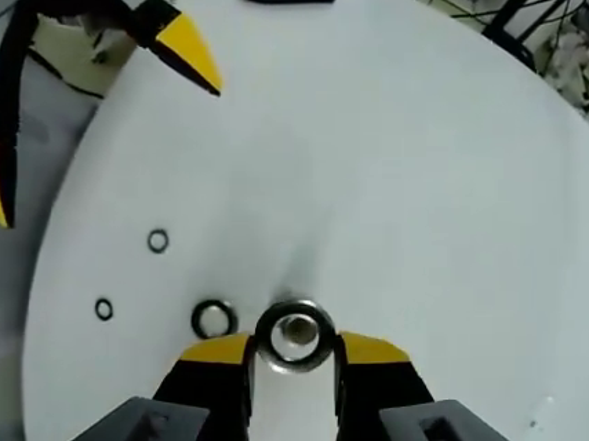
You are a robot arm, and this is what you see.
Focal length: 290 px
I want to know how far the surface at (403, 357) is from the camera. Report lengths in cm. It's roughly 8.4 centimetres from the lens.
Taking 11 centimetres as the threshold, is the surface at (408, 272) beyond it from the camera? yes
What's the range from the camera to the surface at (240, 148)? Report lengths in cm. About 22.3 centimetres from the camera.
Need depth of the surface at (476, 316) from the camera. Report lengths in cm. It's roughly 22.2 centimetres from the lens.
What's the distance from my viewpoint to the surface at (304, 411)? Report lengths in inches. The surface at (304, 411) sits about 7.7 inches away.
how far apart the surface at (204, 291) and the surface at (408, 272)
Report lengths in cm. It comes to 15.9 centimetres.
